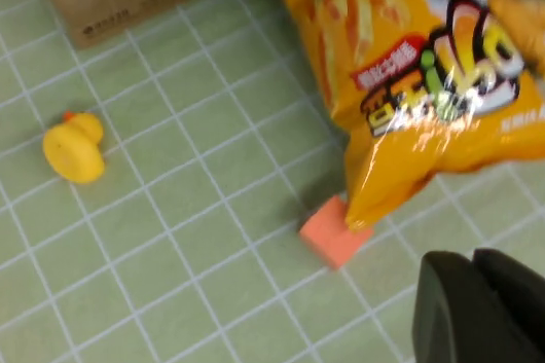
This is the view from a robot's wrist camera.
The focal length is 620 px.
If tape were laid horizontally from the left edge of the picture, which would it reach using less tape, the yellow rubber duck or the small orange snack packet located at x=426, y=80? -> the yellow rubber duck
If I want to set a napkin beside the yellow rubber duck on the side away from the small orange snack packet located at x=426, y=80, which side of the yellow rubber duck is that in the image, right or left? -> left
